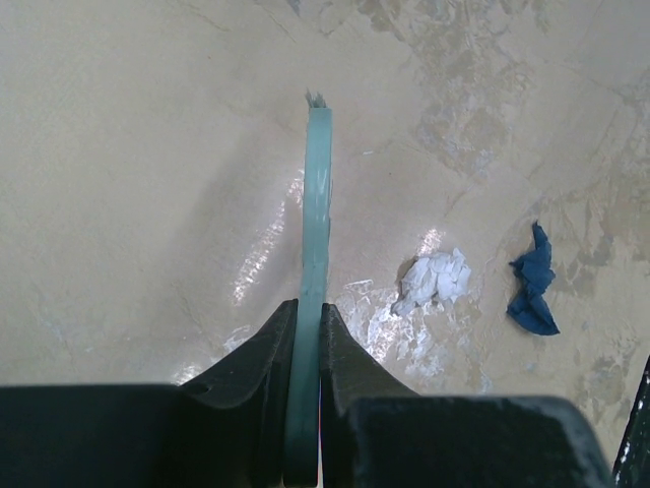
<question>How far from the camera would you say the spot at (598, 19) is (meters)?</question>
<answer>~0.417 meters.</answer>
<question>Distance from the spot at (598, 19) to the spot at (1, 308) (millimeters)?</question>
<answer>~613 millimeters.</answer>
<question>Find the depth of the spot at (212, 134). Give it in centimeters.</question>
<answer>~33.1 centimeters.</answer>
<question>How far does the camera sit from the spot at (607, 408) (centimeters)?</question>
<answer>~35.4 centimeters.</answer>
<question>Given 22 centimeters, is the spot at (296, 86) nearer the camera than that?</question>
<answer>No.</answer>
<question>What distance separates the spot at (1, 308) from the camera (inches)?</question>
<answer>~11.3 inches.</answer>
